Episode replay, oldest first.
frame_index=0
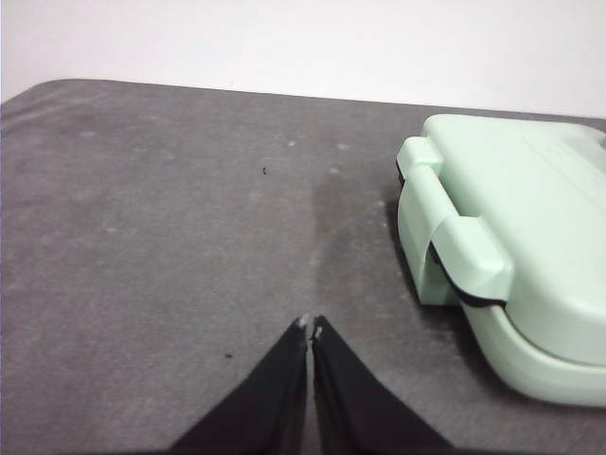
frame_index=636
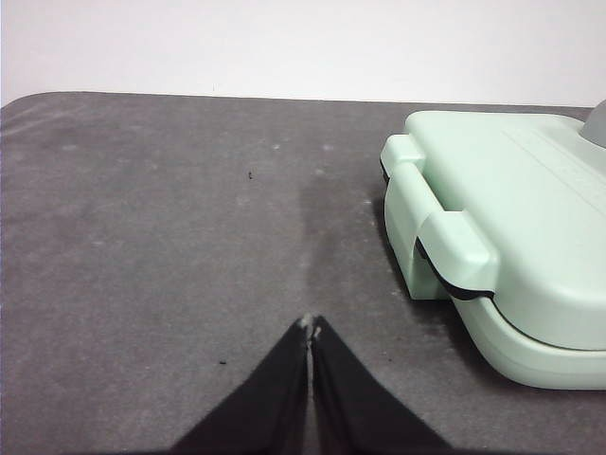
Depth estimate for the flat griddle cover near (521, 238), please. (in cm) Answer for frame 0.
22.9 centimetres.
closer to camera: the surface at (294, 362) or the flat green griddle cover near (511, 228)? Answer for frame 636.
The surface at (294, 362).
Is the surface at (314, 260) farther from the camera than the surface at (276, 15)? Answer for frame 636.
No.
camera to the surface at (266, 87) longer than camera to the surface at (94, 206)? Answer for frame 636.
Yes.
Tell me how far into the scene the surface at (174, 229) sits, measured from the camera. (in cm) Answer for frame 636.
36.9 centimetres.
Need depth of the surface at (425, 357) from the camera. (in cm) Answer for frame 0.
26.7 centimetres.
